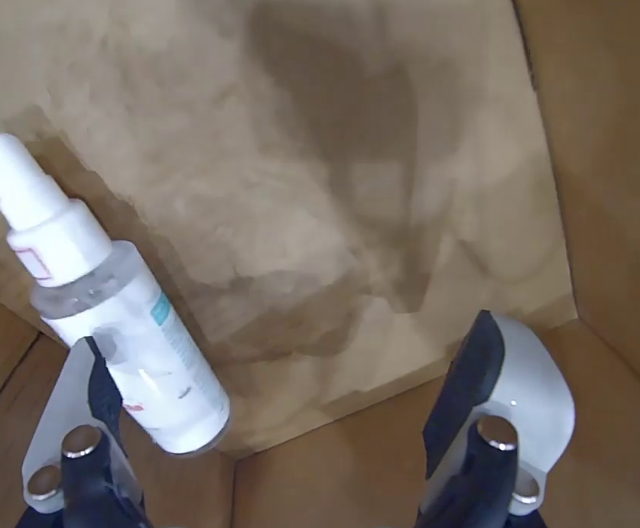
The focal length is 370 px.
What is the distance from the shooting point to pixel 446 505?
6.5 cm

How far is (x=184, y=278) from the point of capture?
0.154 meters

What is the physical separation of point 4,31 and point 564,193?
196mm

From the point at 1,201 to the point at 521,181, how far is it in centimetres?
17.7

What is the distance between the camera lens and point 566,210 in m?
0.150

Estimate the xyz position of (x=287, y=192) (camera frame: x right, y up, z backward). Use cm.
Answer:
(-1.2, 2.5, -14.0)

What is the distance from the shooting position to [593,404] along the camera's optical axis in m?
0.152

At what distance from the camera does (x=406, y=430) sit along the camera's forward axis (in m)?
0.187

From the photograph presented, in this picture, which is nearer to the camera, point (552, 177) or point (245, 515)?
point (552, 177)

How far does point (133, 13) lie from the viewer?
0.108 meters

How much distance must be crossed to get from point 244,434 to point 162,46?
195 mm

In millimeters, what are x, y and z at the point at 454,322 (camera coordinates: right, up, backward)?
(65, -30, -180)

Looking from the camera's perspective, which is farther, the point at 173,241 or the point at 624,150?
the point at 173,241

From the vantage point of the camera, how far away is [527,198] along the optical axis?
0.151 meters

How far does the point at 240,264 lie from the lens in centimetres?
15.3

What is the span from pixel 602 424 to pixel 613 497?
0.028 meters

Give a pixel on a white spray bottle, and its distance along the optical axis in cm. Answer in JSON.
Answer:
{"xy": [126, 307], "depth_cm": 11.8}

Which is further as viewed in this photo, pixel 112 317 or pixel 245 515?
pixel 245 515
